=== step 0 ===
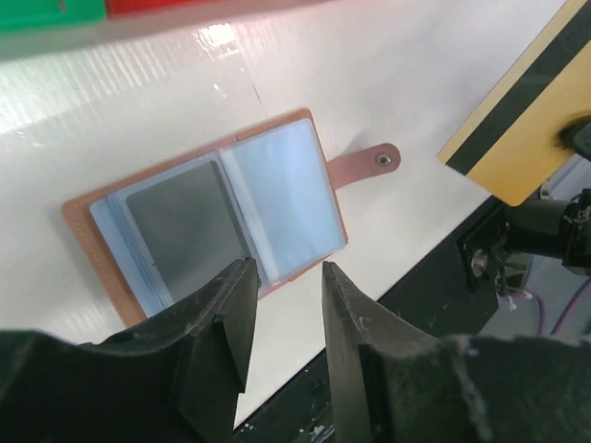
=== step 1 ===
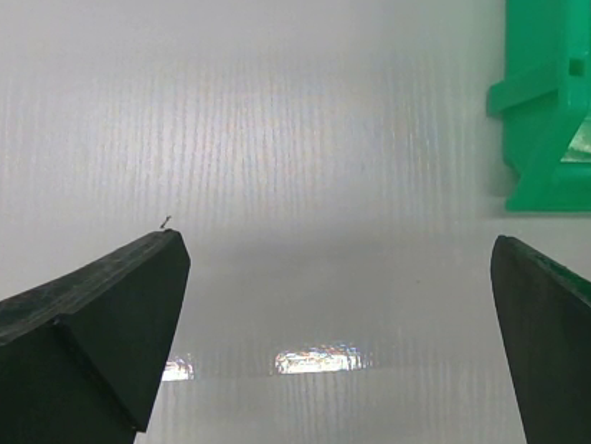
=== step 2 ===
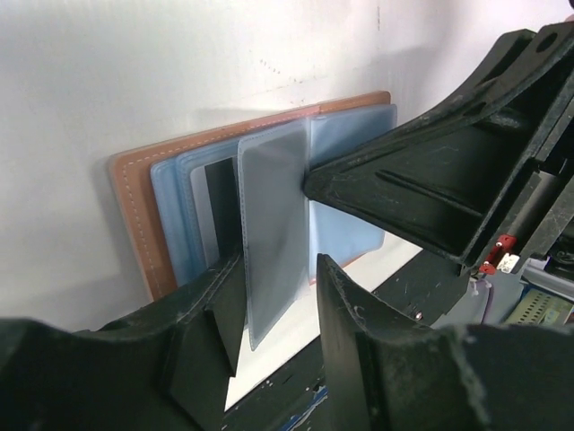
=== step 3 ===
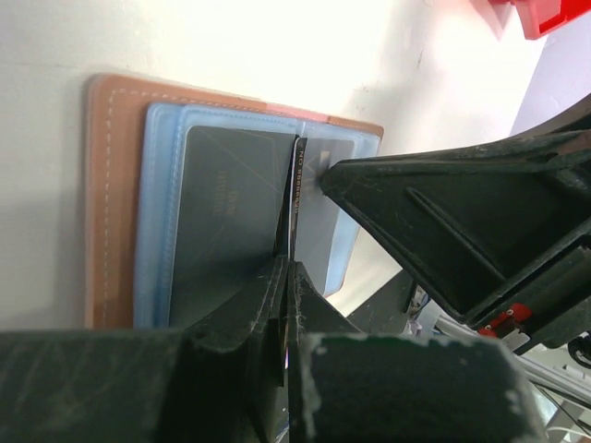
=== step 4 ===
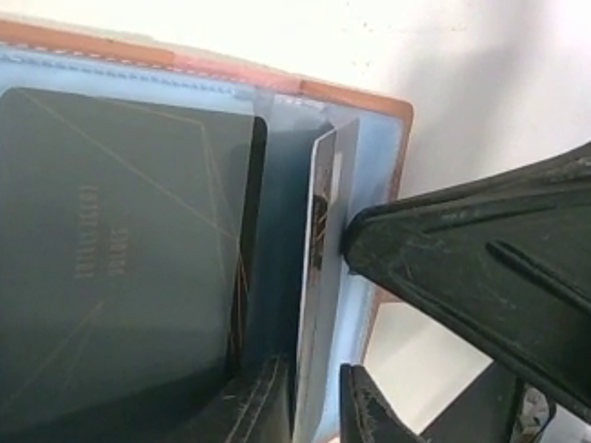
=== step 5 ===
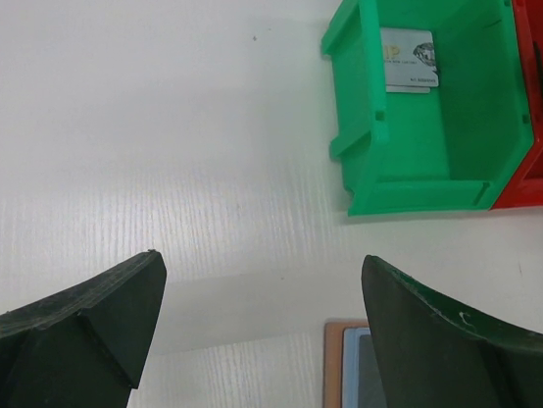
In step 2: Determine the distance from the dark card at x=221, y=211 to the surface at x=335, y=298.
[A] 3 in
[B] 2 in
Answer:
A
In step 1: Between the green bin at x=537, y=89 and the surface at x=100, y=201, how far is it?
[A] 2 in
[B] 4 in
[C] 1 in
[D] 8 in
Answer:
D
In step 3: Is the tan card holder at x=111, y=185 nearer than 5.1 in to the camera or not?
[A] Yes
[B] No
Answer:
A
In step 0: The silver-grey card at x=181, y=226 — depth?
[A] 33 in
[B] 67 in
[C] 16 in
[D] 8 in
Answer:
D
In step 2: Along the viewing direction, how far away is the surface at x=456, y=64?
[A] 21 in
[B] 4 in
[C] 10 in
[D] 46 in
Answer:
C
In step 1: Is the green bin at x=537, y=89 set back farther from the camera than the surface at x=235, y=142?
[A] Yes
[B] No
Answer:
B
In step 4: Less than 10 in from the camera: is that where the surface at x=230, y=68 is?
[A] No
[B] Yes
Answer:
B
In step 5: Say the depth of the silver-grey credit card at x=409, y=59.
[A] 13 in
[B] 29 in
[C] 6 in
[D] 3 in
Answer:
A
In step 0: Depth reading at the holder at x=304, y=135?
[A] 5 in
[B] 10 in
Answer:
B
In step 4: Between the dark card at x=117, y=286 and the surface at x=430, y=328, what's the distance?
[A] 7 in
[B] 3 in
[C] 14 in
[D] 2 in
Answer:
A
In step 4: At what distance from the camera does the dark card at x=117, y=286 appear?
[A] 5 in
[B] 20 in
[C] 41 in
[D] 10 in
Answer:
A
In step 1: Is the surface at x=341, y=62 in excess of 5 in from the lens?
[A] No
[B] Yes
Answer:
B
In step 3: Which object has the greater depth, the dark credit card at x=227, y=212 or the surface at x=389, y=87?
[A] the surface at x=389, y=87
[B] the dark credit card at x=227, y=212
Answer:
A
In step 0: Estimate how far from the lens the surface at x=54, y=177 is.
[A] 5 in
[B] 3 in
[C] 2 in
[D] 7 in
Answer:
D
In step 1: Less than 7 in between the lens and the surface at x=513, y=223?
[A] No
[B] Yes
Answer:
A
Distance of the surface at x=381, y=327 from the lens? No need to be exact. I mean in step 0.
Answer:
3 in.
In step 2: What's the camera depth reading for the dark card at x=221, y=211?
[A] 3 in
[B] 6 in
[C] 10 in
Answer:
B
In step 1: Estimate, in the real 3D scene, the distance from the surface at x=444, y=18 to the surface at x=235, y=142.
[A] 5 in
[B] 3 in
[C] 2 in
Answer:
A
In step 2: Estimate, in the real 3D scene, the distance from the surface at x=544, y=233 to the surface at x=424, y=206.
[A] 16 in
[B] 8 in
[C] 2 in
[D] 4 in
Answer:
C
